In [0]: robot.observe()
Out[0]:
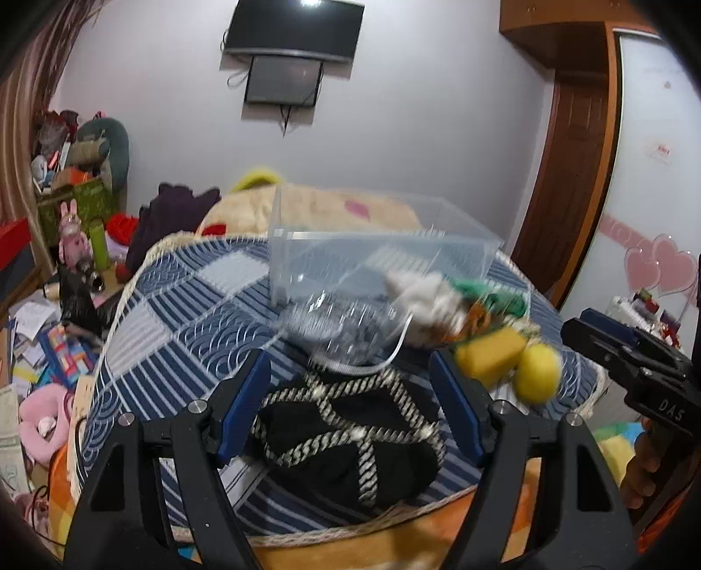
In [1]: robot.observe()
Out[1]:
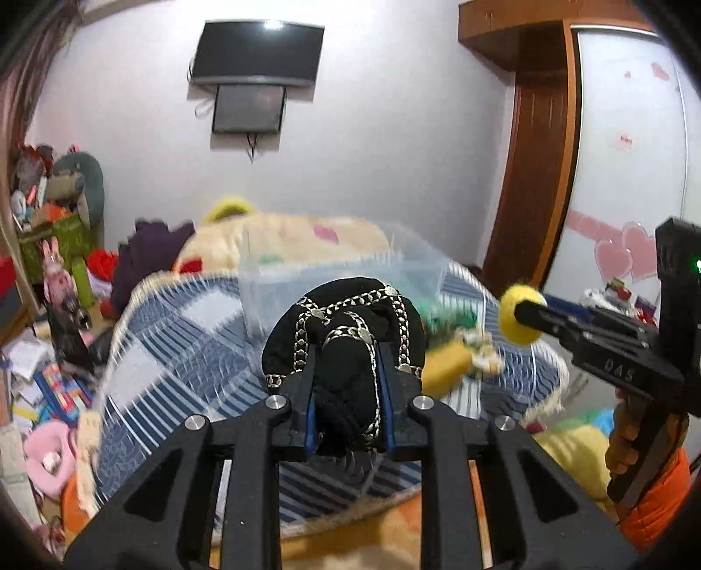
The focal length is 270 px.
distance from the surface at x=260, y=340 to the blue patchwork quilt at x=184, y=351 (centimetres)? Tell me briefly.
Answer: Roughly 8.9 cm.
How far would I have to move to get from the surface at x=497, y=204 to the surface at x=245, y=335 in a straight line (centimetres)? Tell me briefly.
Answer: They're about 244.6 cm apart.
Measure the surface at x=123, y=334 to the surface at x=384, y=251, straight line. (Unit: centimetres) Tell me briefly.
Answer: Approximately 43.4 cm.
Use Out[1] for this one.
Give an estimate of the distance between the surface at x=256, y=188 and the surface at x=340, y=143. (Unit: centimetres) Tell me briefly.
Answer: My estimate is 57.4 cm.
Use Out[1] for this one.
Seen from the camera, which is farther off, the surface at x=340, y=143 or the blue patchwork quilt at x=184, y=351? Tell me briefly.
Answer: The surface at x=340, y=143 is the more distant one.
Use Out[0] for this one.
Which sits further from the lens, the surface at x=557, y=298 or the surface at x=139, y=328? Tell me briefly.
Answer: The surface at x=557, y=298 is further.
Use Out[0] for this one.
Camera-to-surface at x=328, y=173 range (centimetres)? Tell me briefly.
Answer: Looks like 151.2 cm.
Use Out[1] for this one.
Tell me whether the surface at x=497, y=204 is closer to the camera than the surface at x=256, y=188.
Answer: No.
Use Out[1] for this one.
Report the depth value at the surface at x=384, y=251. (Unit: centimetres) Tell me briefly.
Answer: Roughly 46.7 cm from the viewpoint.
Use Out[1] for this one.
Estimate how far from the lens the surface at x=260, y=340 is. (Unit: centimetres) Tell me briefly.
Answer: Depth: 27.9 cm.
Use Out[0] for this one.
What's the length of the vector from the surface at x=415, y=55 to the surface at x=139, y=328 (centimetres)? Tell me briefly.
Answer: My estimate is 186.1 cm.
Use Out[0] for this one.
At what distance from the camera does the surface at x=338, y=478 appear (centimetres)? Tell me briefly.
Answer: That's 10.1 cm.
